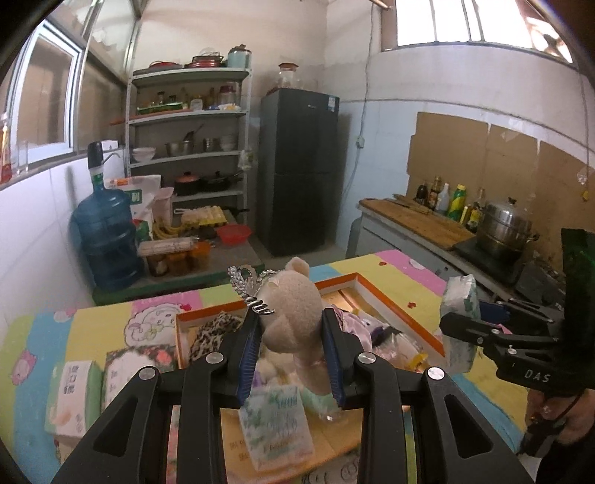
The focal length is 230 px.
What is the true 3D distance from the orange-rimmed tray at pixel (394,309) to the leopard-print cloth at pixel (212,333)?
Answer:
10 in
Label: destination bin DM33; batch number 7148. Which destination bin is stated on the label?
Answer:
DM33
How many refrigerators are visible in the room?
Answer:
There is one refrigerator.
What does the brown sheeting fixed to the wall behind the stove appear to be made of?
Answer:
Cardboard
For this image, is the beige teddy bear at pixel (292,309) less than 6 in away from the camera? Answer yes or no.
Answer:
yes
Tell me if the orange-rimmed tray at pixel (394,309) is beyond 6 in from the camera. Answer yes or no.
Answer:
yes
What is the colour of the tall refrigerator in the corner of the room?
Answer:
Dark grey or black
